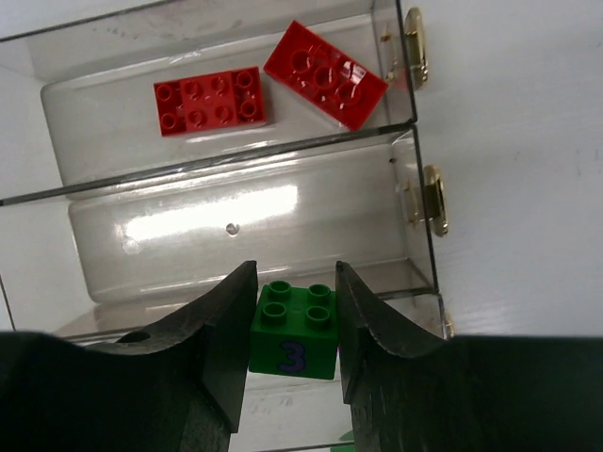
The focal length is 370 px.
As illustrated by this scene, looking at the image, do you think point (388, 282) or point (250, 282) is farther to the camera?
point (388, 282)

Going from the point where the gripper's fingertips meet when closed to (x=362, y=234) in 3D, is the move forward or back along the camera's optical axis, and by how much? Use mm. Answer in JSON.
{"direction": "forward", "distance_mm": 89}

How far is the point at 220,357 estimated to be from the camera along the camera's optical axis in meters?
0.085

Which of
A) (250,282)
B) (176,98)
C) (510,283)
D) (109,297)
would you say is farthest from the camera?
(109,297)

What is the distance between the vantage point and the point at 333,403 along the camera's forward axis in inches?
10.06

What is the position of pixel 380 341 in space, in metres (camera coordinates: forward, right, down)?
(0.072, 0.014, 0.023)

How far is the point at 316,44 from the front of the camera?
0.666 ft

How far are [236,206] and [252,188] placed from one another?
16mm

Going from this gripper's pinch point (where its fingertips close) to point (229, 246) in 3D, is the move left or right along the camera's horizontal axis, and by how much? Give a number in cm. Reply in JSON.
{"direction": "left", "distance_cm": 4.8}

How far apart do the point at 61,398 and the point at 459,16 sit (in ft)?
0.840

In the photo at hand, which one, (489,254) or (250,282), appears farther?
(489,254)

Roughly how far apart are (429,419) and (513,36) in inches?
9.70

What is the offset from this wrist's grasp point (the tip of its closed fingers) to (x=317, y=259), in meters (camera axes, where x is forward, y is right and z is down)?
(0.094, 0.011, 0.005)

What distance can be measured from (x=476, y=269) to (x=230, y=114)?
0.180 m

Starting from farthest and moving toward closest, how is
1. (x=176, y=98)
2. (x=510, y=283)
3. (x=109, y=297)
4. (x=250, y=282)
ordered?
1. (x=109, y=297)
2. (x=510, y=283)
3. (x=176, y=98)
4. (x=250, y=282)

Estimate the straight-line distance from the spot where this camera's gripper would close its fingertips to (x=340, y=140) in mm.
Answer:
68

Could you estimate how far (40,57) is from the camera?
0.204 meters

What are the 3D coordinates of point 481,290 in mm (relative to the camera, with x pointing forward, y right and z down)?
(238, 111, 44)

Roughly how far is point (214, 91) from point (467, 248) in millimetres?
182

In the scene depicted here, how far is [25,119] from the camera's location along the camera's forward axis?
245 mm

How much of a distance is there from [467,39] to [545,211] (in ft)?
0.381

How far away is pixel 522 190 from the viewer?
228 mm

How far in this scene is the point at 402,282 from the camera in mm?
240

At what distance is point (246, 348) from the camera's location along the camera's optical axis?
0.118 m

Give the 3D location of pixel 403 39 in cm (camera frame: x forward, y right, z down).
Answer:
(16.1, 4.1, -8.1)

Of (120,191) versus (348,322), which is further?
(120,191)

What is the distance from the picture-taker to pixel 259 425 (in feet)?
0.860
